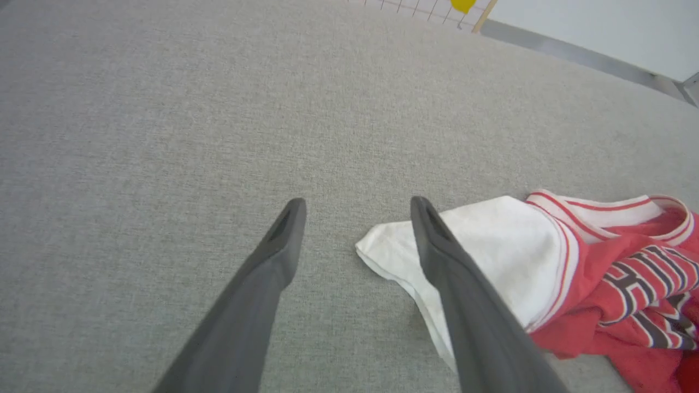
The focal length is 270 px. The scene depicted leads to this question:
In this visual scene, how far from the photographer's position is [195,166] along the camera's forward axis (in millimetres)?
177

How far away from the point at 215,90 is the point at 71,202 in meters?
0.12

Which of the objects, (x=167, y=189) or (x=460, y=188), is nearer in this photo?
(x=167, y=189)

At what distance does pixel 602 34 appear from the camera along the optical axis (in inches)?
38.47

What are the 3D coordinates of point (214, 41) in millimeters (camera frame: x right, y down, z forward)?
(-119, -129, 233)

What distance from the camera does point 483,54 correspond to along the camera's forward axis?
314 millimetres

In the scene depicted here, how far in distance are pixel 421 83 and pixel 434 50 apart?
0.07 meters

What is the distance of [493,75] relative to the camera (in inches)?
11.62

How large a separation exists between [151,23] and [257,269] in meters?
0.28

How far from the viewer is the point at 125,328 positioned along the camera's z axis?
135 millimetres

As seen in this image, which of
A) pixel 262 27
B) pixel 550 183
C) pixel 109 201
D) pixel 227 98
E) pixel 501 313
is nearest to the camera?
pixel 501 313

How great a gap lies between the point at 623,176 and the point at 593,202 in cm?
9.0

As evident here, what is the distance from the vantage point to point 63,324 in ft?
0.43

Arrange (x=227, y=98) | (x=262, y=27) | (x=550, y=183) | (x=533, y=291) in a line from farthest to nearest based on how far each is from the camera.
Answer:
(x=262, y=27), (x=550, y=183), (x=227, y=98), (x=533, y=291)

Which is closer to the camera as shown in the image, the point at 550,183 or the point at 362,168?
the point at 362,168

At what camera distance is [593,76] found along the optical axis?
0.36 m

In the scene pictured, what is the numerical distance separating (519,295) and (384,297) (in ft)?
0.24

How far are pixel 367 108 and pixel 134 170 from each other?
0.18 meters

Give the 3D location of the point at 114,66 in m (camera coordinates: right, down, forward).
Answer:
(-0.186, -0.094, 0.204)

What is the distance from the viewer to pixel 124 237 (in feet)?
0.50

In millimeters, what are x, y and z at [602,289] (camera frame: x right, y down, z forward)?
(149, 62, 150)

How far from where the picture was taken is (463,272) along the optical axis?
0.07 metres

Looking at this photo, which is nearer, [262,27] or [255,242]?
[255,242]
